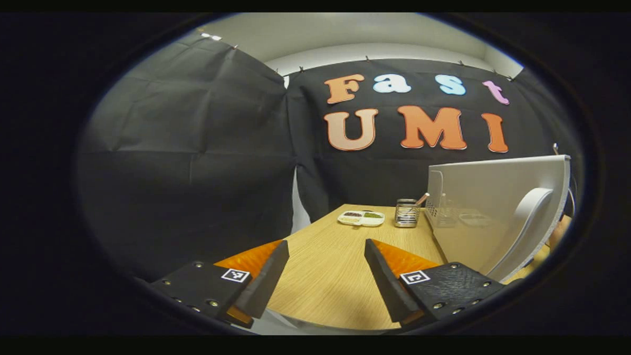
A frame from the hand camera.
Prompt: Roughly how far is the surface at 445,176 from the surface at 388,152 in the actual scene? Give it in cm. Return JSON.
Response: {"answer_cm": 53.2}

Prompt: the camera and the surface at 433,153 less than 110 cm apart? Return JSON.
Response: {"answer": true}

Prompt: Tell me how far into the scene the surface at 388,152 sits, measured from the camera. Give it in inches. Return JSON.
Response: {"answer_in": 33.5}

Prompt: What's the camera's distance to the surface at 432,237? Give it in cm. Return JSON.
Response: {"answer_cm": 36.5}

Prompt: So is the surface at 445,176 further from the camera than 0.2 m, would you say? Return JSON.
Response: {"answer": true}

